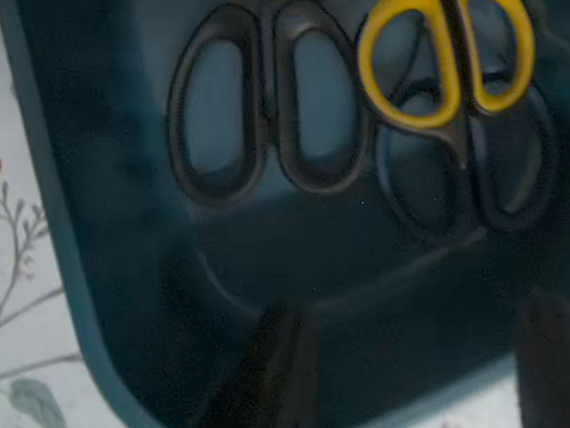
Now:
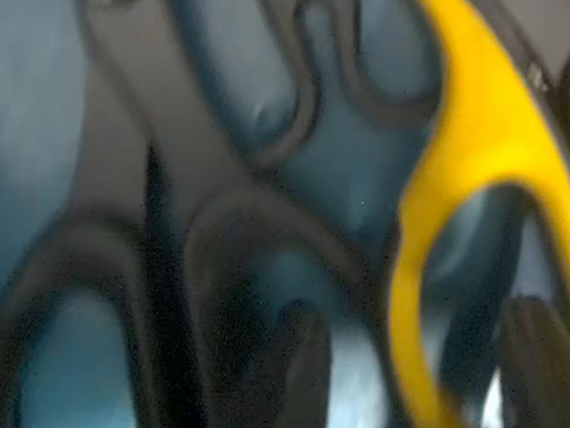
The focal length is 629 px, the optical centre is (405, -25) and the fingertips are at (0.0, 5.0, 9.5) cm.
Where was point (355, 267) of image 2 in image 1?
[345, 42]
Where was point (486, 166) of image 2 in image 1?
[408, 1]
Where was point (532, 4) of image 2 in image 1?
out of view
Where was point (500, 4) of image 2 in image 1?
out of view
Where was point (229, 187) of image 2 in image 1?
[297, 0]
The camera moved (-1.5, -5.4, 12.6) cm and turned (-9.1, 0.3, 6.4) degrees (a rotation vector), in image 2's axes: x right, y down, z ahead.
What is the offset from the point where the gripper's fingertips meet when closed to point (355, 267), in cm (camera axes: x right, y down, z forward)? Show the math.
Match in image 1: (345, 42)
Lens distortion: small
Corrected for the turn = (345, 42) rotated by (9.1, -0.3, -6.4) degrees = (344, -52)
Parallax in y = -52 - 267 = -319 px
Pixels from centre = -52 - (-25) = -27 px
Depth = (focal length × move down - pixels from centre × move ahead) / parallax = (629 × (-5.4) - (-27) × 12.6) / (-319) = (-3396.6 - (-340.2)) / (-319) = -3056.4 / (-319) = 9.6 cm
Right of the camera ≈ -0.8 cm
Down from the camera ≈ 4.2 cm
From the fingertips = (right, down, depth) - fingertips = (-0.8, 4.2, 9.6) - (0.0, 5.0, 9.5) = (-0.8, -0.8, 0.1) cm
Is that point where the fingertips would close? yes
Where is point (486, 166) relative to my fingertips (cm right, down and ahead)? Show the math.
Match in image 1: (408, 1)
Lens distortion: small
Corrected for the turn = (408, 1) rotated by (9.1, -0.3, -6.4) degrees = (402, -99)
Parallax in y = -99 - 166 = -265 px
Pixels from centre = -99 - (-25) = -74 px
Depth = (focal length × move down - pixels from centre × move ahead) / parallax = (629 × (-5.4) - (-74) × 12.6) / (-265) = (-3396.6 - (-932.4)) / (-265) = -2464.2 / (-265) = 9.3 cm
Right of the camera ≈ 1.2 cm
Down from the camera ≈ 2.6 cm
From the fingertips = (right, down, depth) - fingertips = (1.2, 2.6, 9.3) - (0.0, 5.0, 9.5) = (1.2, -2.4, -0.2) cm
Is that point where the fingertips would close? no
